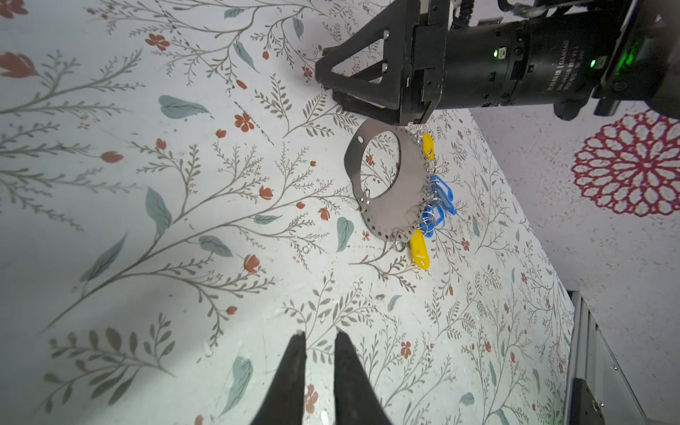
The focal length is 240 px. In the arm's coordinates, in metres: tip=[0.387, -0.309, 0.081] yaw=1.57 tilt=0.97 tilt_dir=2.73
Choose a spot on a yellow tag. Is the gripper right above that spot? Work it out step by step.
Yellow tag: pixel (419, 248)
Spot straight below the gripper: (257, 336)
Gap right in the image ≈ 0.172 m
Gap up in the image ≈ 0.074 m
Image right, in the arm's axes = (cos(yaw), sin(yaw)) = (cos(1.57), sin(1.57)) = (0.001, 1.000)
Image up, in the arm's axes = (-sin(yaw), cos(yaw)) = (-1.000, 0.001)
Move = gap right * image right + gap up * image up = 0.172 * (0.001, 1.000) + 0.074 * (-1.000, 0.001) = (-0.074, 0.172) m
New position = tip + move = (0.387, -0.309) + (-0.074, 0.172) = (0.313, -0.137) m
Distance to move = sqrt((-0.074)^2 + 0.172^2) = 0.187 m
Lined up (within 0.02 m)? 0.187 >= 0.02, so no
